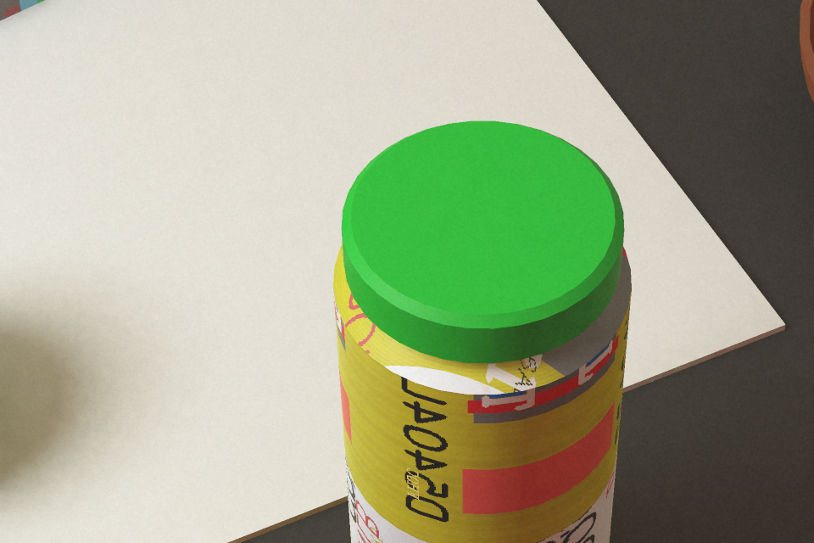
The jar @ 482,339 and point 125,290: which one is nearer to the camera?
Answer:
jar @ 482,339
Between point 497,401 and point 123,362, how much farther out is the latter (inches)?
Answer:
6.9
Find out if point 429,161 is farther than 8 inches from the camera
True or false?
Answer:
True.
From the camera, how far is point 504,120 (inches)?
Answer:
26.7
Can you measure point 497,401 to the jar @ 482,339 (inches)?
Answer:
0.7
Figure out the depth difference between point 616,512 and the closer point 550,142
I need it in inches.
Answer:
4.8
